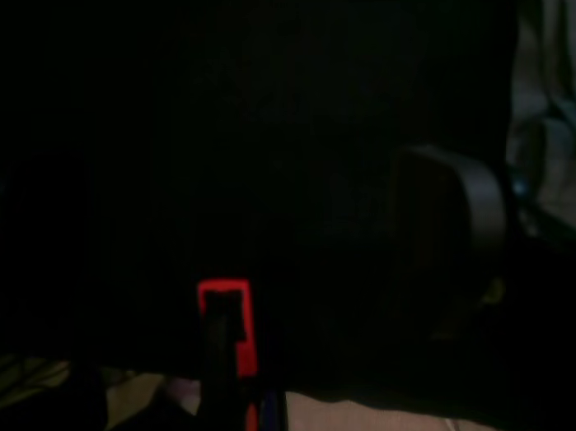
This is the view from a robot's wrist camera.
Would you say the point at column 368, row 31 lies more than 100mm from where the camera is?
Yes.

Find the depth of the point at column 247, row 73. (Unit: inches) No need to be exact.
About 9in.

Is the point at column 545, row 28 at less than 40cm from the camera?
Yes.

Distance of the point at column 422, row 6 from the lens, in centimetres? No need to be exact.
About 21cm.

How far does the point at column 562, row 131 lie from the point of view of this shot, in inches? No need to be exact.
About 8in.

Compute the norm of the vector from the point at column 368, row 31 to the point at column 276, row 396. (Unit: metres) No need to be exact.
About 0.21m.

